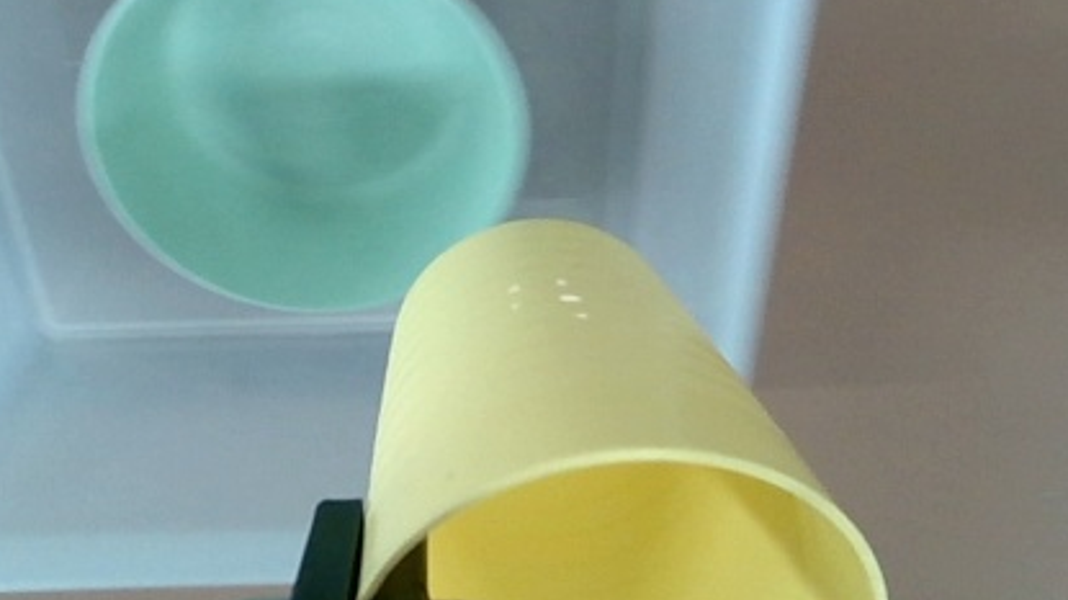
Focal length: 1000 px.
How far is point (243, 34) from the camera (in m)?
0.31
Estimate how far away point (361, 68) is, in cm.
31.6
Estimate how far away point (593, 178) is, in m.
0.34
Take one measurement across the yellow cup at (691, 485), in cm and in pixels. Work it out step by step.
Actual size ≈ 7.5 cm
Opposite edges: (384, 393), (864, 538)
Size in pixels = √((864 - 384)² + (538 - 393)²) = 501 px
